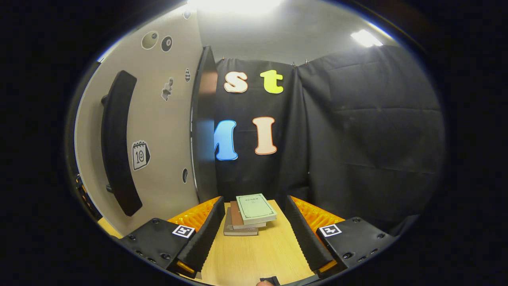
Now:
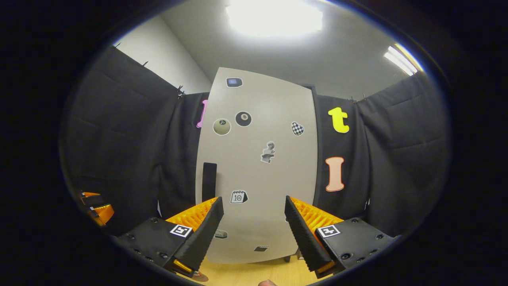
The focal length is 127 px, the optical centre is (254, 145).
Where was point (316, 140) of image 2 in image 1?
[193, 88]
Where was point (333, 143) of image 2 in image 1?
[262, 103]
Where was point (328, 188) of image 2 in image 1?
[257, 150]
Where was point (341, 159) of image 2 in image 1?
[271, 120]
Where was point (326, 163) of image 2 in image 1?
[253, 124]
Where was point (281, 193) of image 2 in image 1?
[154, 142]
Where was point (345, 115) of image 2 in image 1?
[280, 77]
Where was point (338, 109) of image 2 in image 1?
[272, 72]
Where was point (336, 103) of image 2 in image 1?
[271, 66]
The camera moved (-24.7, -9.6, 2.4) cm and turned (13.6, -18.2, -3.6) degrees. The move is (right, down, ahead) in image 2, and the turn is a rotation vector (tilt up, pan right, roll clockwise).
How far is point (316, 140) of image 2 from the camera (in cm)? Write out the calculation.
Match in image 1: (193, 88)
Lens distortion: too large to triangulate
Depth: about 35.6 cm
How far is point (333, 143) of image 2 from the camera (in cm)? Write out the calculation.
Match in image 1: (262, 103)
Lens distortion: too large to triangulate
Depth: about 81.3 cm
